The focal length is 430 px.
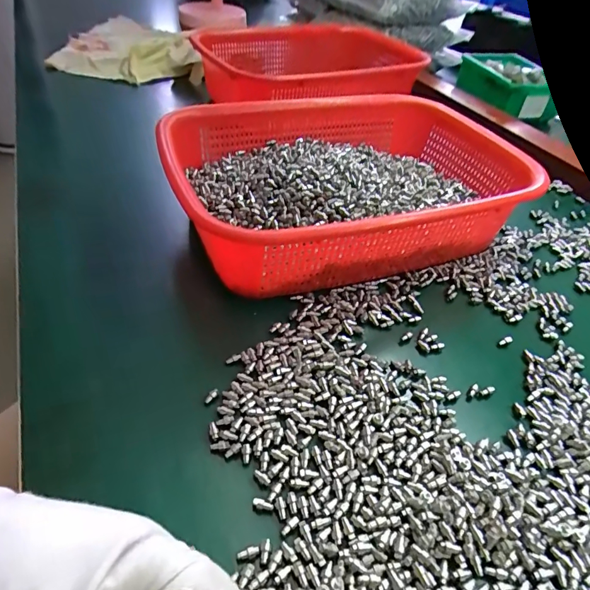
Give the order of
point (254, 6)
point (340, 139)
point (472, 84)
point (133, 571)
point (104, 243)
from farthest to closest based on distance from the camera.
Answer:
point (254, 6) → point (104, 243) → point (472, 84) → point (340, 139) → point (133, 571)

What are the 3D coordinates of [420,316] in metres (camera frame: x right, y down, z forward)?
(0.091, 0.015, 0.312)

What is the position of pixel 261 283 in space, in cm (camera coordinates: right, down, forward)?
(-2.3, -0.8, 29.2)

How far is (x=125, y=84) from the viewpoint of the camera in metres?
0.631

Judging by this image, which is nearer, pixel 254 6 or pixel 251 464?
pixel 251 464

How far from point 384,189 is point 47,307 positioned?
0.976 meters

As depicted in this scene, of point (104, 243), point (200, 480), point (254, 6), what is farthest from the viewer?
point (254, 6)

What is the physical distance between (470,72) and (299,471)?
66.8 cm

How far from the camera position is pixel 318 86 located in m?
0.495

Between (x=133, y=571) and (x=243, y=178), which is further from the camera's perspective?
(x=243, y=178)

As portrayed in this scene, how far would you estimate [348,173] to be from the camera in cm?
35.7

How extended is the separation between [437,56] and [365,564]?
805 millimetres

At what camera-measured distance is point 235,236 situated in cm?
24.5

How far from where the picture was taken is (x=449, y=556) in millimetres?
195

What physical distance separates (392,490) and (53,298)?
1.039 m

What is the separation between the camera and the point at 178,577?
13.8 cm

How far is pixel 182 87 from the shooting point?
0.660 m

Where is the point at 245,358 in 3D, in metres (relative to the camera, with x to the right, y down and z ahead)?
(-0.031, 0.040, 0.268)

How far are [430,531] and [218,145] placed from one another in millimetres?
348

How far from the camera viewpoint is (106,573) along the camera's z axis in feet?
0.430

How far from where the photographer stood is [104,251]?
992mm

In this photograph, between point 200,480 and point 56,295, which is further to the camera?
point 56,295

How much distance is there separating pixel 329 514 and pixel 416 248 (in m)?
0.196
